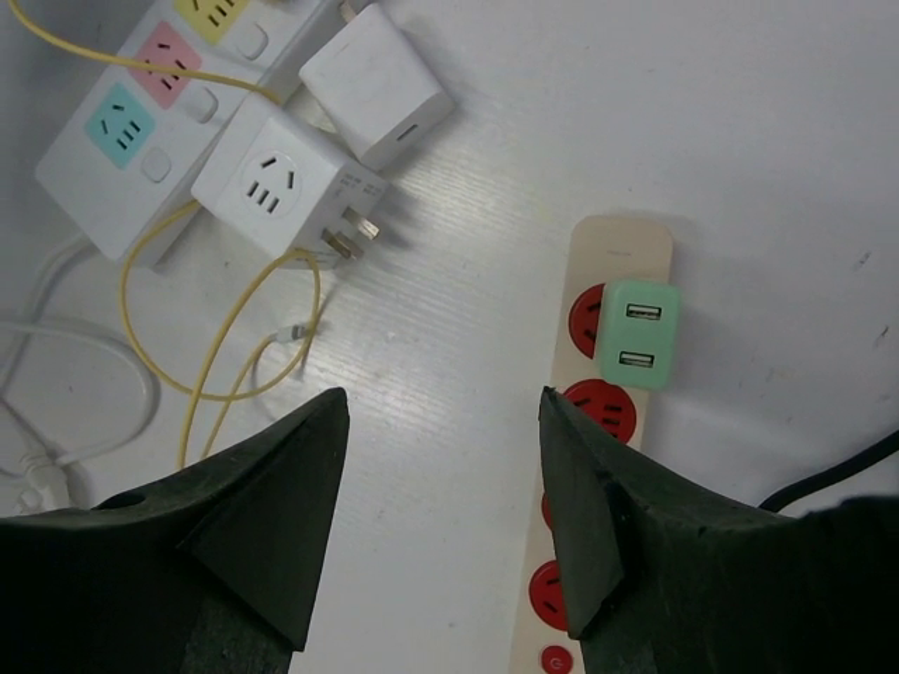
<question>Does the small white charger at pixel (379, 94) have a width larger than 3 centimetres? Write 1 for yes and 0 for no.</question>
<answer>1</answer>
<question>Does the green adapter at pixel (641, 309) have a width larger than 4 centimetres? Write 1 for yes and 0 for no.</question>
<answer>0</answer>
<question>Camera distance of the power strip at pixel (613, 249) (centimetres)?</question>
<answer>The power strip at pixel (613, 249) sits 25 centimetres from the camera.</answer>
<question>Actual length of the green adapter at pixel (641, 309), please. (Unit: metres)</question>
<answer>End to end, the green adapter at pixel (641, 309) spans about 0.04 metres.</answer>
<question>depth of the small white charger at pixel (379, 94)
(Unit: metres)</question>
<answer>From the viewpoint of this photo, the small white charger at pixel (379, 94) is 0.26 metres away.</answer>
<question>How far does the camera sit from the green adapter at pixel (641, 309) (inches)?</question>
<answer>The green adapter at pixel (641, 309) has a depth from the camera of 8 inches.</answer>
